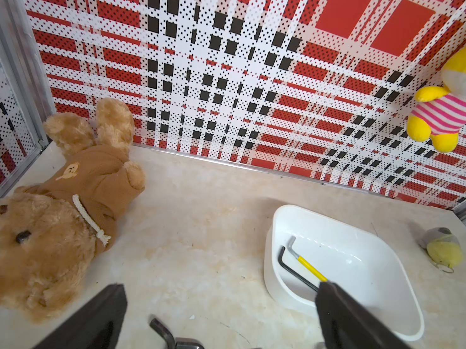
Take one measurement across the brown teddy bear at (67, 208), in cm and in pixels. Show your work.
Actual size ≈ 14.2 cm
Edge pixels: (31, 186), (115, 238)
Size in pixels = √((115 - 31)² + (238 - 186)²) = 99 px
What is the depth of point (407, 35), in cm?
38.1
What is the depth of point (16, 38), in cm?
35.6
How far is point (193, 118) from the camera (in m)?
0.508
